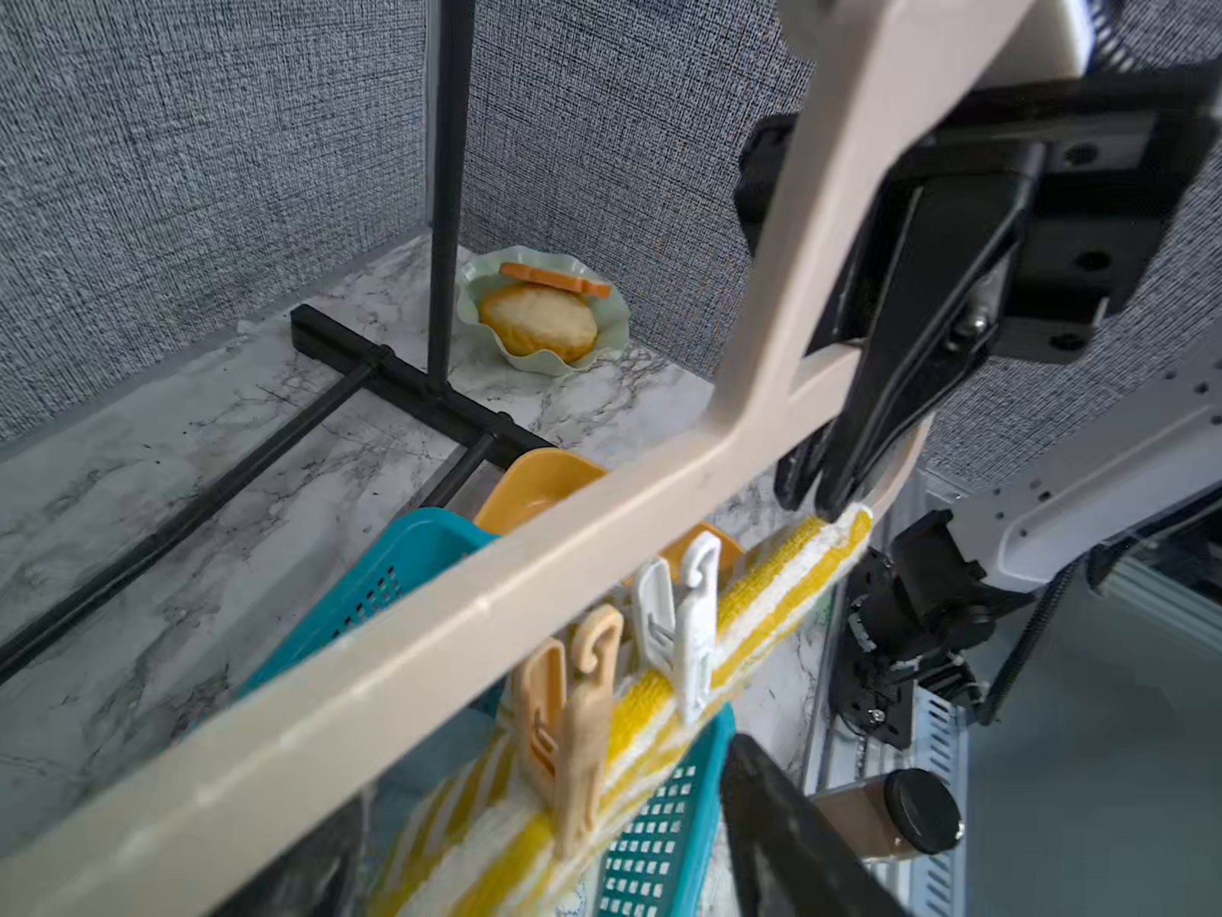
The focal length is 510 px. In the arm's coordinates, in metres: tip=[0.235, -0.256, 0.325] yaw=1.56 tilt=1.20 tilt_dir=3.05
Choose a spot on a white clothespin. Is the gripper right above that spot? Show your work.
White clothespin: pixel (690, 666)
Spot straight below the gripper: (445, 895)
Offset right in the picture ~ 0.034 m
Offset up in the picture ~ 0.019 m
Picture right, in the arm's axes = (cos(yaw), sin(yaw)) = (cos(1.56), sin(1.56)) = (0.011, 1.000)
Picture up, in the arm's axes = (-sin(yaw), cos(yaw)) = (-1.000, 0.011)
Move = offset right * picture right + offset up * picture up = 0.034 * (0.011, 1.000) + 0.019 * (-1.000, 0.011) = (-0.019, 0.034) m
New position = tip + move = (0.235, -0.256) + (-0.019, 0.034) = (0.216, -0.222) m
Distance to move = sqrt((-0.019)**2 + 0.034**2) = 0.039 m
Lined up (within 0.02 m)? 0.039 >= 0.02, so no
